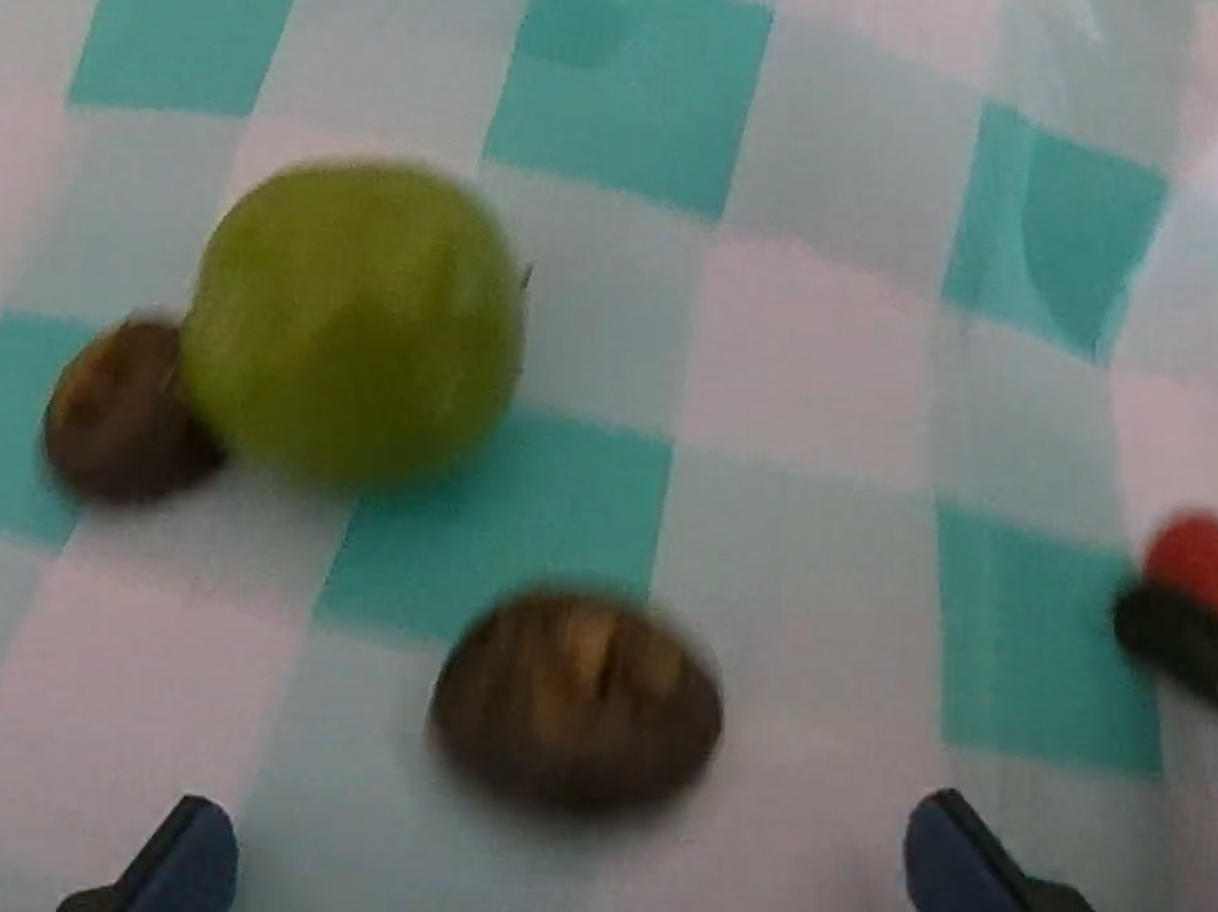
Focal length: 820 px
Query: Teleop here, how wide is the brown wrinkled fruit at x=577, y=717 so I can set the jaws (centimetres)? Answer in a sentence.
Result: A grasp on the brown wrinkled fruit at x=577, y=717 requires a jaw opening of about 4 cm.
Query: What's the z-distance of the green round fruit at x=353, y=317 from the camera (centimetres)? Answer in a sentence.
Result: The z-distance from the camera to the green round fruit at x=353, y=317 is 11 cm.
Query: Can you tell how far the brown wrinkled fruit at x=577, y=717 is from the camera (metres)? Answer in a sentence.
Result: The brown wrinkled fruit at x=577, y=717 is at a depth of 0.11 m.
